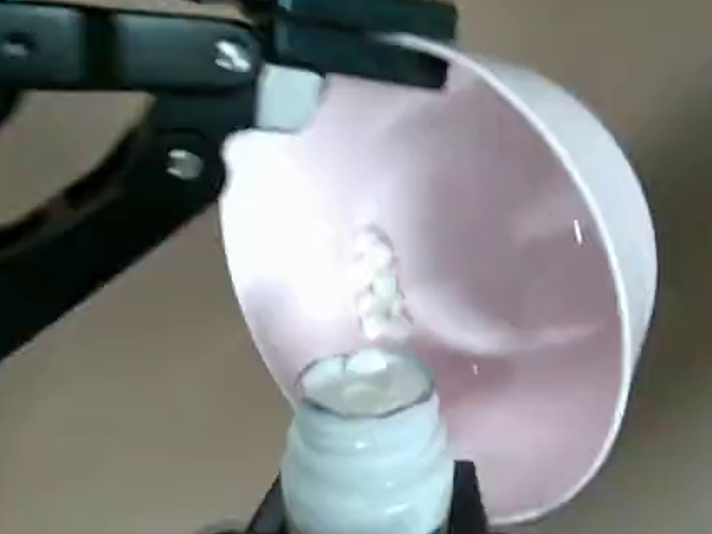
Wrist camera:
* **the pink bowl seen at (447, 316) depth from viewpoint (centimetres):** 20.3
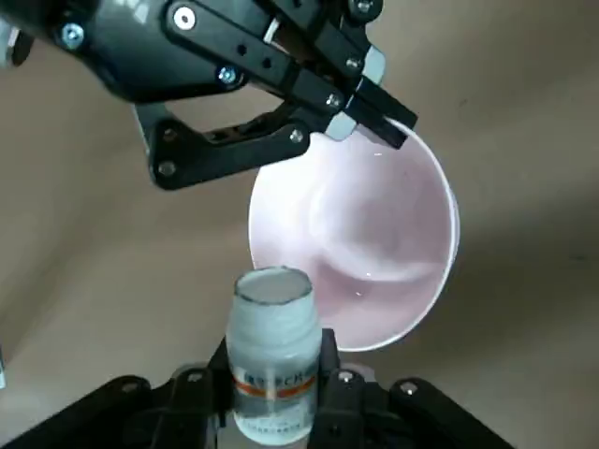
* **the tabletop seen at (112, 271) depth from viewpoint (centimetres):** 42.1
